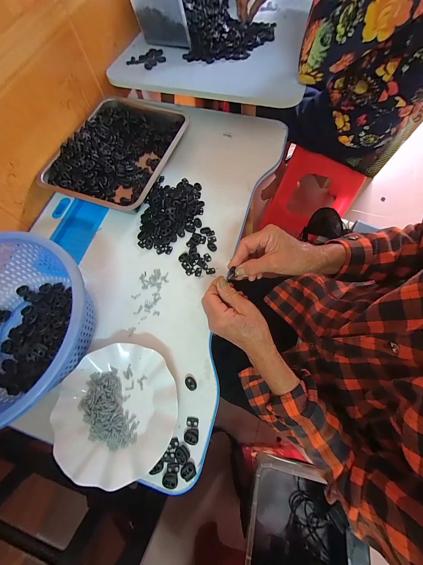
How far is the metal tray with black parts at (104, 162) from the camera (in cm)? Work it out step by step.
Endpoints: (38, 182), (187, 120)
Real size ≈ 36.7 cm
Size in the image = √((187 − 38)² + (182 − 120)²) = 161 px
Focal length ≈ 210 px
Depth = focal length × real size / size in the image = 210 × 36.7 / 161 = 47.9 cm
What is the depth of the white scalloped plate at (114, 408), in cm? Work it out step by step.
Endpoints: (113, 344), (113, 491)
Real size ≈ 22.2 cm
Size in the image = 491 − 344 = 147 px
Depth = focal length × real size / size in the image = 210 × 22.2 / 147 = 31.7 cm
